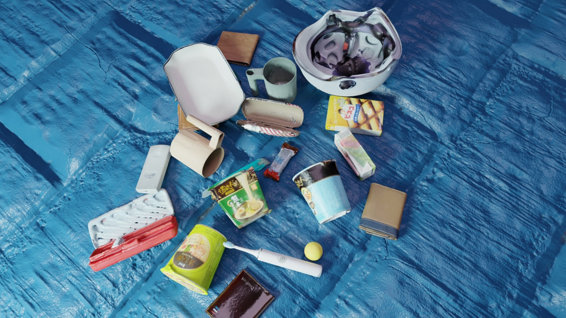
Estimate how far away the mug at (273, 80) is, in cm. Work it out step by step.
Edges: (246, 75), (296, 75)
Real size ~ 12.8 cm
Size in the image = 296 - 246 = 50 px
Focal length ~ 410 px
Distance from the camera = focal length * real size / size in the image = 410 * 12.8 / 50 = 105.0 cm
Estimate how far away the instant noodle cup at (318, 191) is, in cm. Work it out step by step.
Edges: (312, 165), (335, 219)
Real size ~ 13.3 cm
Size in the image = sqrt((335 - 312)**2 + (219 - 165)**2) = 59 px
Distance from the camera = focal length * real size / size in the image = 410 * 13.3 / 59 = 92.4 cm
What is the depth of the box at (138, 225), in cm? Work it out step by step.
Edges: (89, 259), (176, 220)
Real size ~ 22.0 cm
Size in the image = sqrt((176 - 89)**2 + (259 - 220)**2) = 95 px
Distance from the camera = focal length * real size / size in the image = 410 * 22.0 / 95 = 94.9 cm
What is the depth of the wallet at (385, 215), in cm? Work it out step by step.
Edges: (390, 187), (376, 235)
Real size ~ 11.4 cm
Size in the image = sqrt((390 - 376)**2 + (235 - 187)**2) = 50 px
Distance from the camera = focal length * real size / size in the image = 410 * 11.4 / 50 = 93.5 cm
